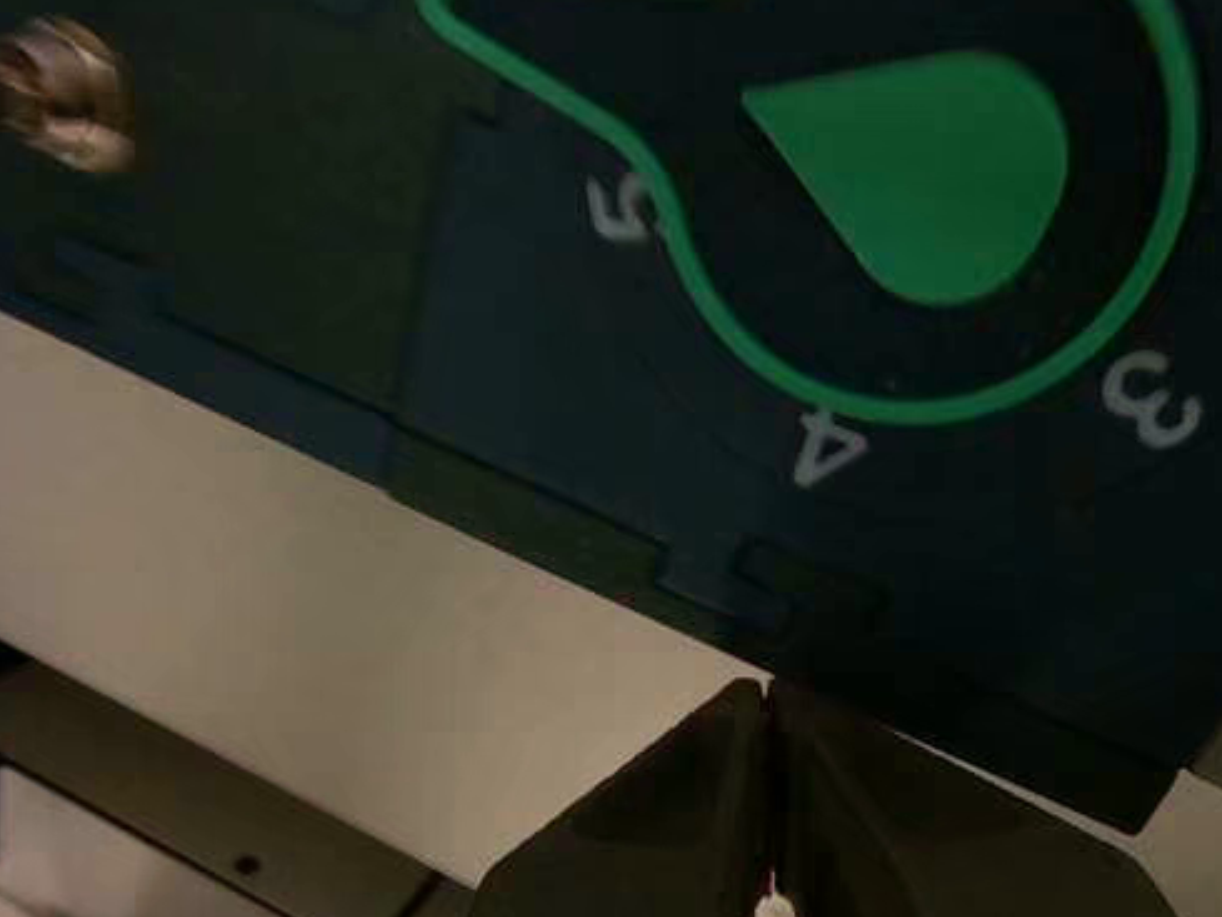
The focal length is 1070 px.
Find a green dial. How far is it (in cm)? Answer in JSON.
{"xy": [918, 171], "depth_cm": 8.2}
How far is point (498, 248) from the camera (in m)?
0.12
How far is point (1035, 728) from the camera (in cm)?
11.7
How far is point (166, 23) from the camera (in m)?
0.12
